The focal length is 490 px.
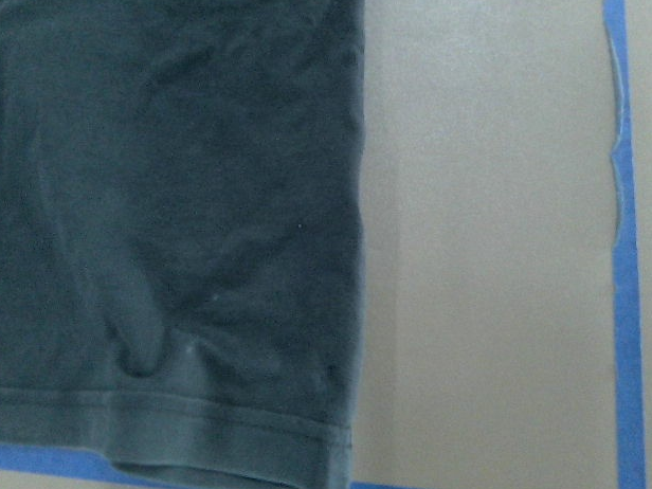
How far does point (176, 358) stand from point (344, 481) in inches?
2.94

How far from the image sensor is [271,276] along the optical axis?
0.19 metres

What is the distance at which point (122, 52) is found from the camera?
21.9cm

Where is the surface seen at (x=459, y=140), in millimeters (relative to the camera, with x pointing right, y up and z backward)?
(57, 44, -208)

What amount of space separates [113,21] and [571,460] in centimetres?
26.4

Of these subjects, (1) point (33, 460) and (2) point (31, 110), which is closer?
(1) point (33, 460)

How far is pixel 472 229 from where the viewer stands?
199 millimetres

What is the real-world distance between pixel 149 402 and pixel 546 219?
16.8 cm

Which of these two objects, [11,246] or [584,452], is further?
[11,246]

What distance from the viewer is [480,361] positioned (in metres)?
0.19

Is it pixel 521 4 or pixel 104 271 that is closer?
pixel 104 271

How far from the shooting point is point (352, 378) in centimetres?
18.0

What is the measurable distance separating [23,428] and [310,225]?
0.444ft

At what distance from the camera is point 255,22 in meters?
0.22

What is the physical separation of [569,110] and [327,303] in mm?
133

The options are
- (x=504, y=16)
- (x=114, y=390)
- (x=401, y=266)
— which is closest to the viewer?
(x=114, y=390)

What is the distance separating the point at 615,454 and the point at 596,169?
0.364ft

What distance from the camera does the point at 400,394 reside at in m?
0.19

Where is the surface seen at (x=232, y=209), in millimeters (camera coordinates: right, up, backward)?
(-39, 15, -201)

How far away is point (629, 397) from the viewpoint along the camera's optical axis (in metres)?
0.18

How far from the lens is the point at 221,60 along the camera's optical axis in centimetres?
21.7

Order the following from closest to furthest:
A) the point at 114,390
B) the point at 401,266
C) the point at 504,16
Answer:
the point at 114,390, the point at 401,266, the point at 504,16

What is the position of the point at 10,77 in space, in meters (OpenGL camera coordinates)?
(-0.141, 0.075, -0.217)
